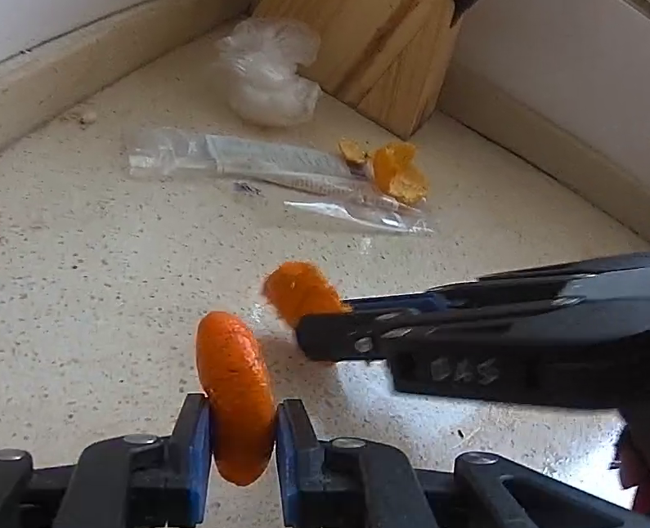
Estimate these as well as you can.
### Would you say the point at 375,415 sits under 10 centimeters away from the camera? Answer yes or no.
No.

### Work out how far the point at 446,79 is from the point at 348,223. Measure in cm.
23.9 centimeters.

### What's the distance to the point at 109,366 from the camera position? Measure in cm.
20.7 centimeters.

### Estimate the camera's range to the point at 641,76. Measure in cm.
45.1 centimeters.

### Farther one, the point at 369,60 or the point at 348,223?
The point at 369,60.

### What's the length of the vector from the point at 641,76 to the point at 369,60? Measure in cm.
23.8 centimeters.

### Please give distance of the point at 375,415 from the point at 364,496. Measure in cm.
17.0 centimeters.

